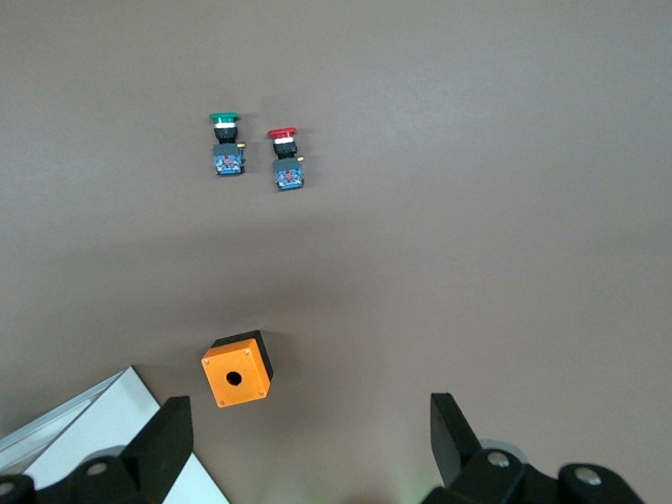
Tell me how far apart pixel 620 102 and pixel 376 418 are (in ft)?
1.86

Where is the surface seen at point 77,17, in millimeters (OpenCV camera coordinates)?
(-338, -306, 521)

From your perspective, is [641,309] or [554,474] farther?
[554,474]

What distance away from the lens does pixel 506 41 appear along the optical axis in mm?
518

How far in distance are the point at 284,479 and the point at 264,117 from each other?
0.57m

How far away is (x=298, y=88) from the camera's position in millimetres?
537

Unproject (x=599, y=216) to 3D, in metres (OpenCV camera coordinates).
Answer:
(0.365, -0.052, 0.565)

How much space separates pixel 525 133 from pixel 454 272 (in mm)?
211

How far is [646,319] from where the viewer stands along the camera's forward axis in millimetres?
597

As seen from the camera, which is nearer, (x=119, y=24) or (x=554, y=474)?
(x=119, y=24)

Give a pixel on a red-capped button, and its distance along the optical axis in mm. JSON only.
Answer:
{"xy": [284, 158], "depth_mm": 536}

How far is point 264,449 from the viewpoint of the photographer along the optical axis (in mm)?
659

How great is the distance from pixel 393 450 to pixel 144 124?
618 mm

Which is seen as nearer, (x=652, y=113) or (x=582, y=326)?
(x=652, y=113)

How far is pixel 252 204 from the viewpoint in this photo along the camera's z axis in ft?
1.88

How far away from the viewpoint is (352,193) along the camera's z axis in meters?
0.57

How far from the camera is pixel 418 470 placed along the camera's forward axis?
26.11 inches

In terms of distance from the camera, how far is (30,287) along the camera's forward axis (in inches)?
23.76
